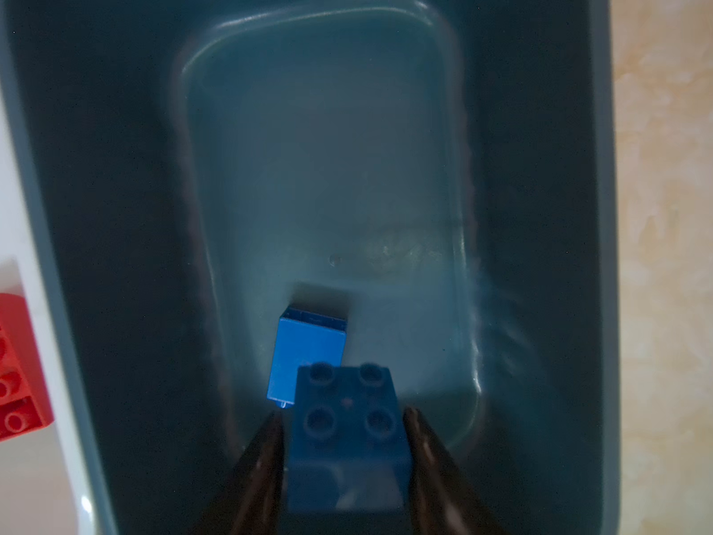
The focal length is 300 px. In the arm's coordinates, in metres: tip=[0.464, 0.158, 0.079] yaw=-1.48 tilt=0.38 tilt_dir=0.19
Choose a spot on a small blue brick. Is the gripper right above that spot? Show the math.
Small blue brick: at (348, 455)
Where the gripper would land: (338, 426)
Offset right in the image: about 0.004 m
Offset up in the image: about 0.008 m (measured in the arm's xy plane; from this camera angle, the point appears below the landing spot)
Image right, in the arm's axes = (cos(yaw), sin(yaw)) = (cos(-1.48), sin(-1.48)) = (0.091, -0.996)
Image up, in the arm's axes = (-sin(yaw), cos(yaw)) = (0.996, 0.091)
Move = offset right * image right + offset up * image up = 0.004 * (0.091, -0.996) + 0.008 * (0.996, 0.091) = (0.008, -0.003) m
New position = tip + move = (0.464, 0.158) + (0.008, -0.003) = (0.472, 0.155) m
Distance to move = sqrt(0.008^2 + (-0.003)^2) = 0.009 m
Lined up (within 0.02 m)? 0.009 < 0.02, so yes
